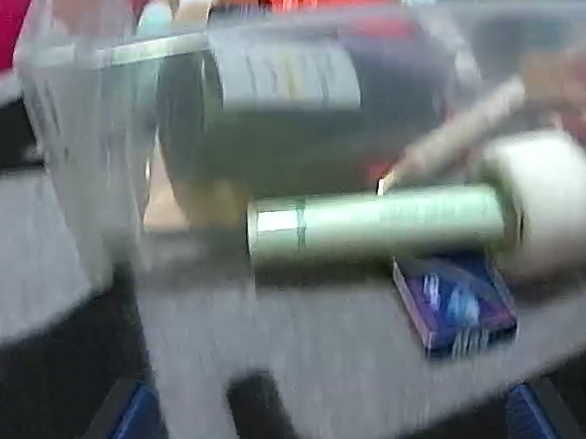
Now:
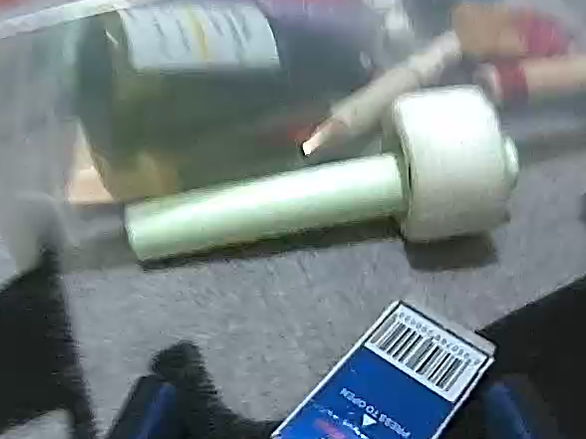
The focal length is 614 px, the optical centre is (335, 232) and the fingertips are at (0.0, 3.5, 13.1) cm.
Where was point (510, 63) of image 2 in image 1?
[574, 111]
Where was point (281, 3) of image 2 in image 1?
[360, 44]
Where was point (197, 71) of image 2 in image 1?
[283, 108]
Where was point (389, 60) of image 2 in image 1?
[458, 103]
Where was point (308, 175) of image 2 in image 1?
[385, 213]
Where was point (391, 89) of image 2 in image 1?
[463, 133]
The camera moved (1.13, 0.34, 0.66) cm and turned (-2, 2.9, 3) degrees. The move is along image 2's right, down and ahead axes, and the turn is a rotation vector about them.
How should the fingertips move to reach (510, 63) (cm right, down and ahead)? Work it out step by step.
Match in image 1: (574, 111)
Lens distortion: too large to triangulate
Depth by eye ≈ 17.1 cm
Right of the camera ≈ 5.2 cm
Down from the camera ≈ -5.0 cm
Offset = (right, down, depth) - fingertips = (5.2, -5.0, 17.1) - (0.0, 3.5, 13.1) = (5.2, -8.5, 4.0) cm
Between the fingers? no
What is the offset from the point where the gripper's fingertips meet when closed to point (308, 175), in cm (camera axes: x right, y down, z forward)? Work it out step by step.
Match in image 1: (385, 213)
Lens distortion: small
Corrected for the turn = (385, 213) rotated by (2, -2.9, -3) degrees = (352, 190)
Parallax in x = 352 - 308 = 44 px
Pixels from centre = 352 - 335 = 17 px
Depth = (focal length * move right - pixels from centre * move ahead) / parallax = (614 * 1.13 - 17 * 0.66) / 44 = (693.82 - 11.22) / 44 = 682.6 / 44 = 15.5 cm
Right of the camera = (x - centre x) * depth / focal length = (308 - 335) * 15.5 / 614 = -0.7 cm
Down from the camera = (y - centre y) * depth / focal length = (175 - 232) * 15.5 / 614 = -1.4 cm
Offset = (right, down, depth) - fingertips = (-0.7, -1.4, 15.5) - (0.0, 3.5, 13.1) = (-0.7, -4.9, 2.4) cm
Between the fingers? no
